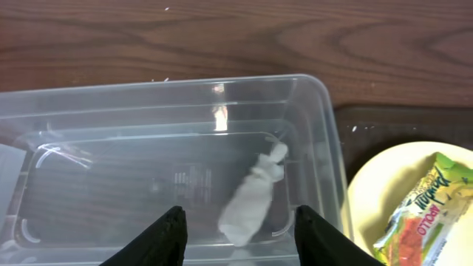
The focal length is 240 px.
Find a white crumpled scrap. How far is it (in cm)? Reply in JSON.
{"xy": [253, 201], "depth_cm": 24.1}
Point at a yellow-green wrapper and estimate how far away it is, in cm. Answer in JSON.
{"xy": [428, 210], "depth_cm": 22.6}
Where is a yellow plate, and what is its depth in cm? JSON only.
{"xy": [369, 199], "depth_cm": 23.4}
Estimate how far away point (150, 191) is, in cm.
25.4
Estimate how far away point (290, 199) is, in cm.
23.9
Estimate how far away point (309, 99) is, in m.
0.19
